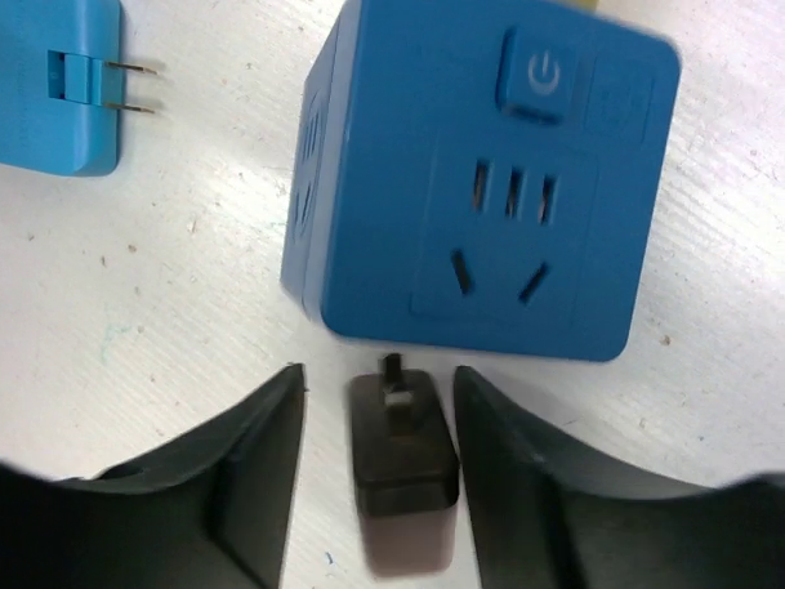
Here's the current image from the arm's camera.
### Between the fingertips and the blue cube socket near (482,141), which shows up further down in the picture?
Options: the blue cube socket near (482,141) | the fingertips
the fingertips

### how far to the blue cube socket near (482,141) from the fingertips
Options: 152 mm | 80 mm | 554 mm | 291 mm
80 mm

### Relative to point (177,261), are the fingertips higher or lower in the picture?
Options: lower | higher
lower

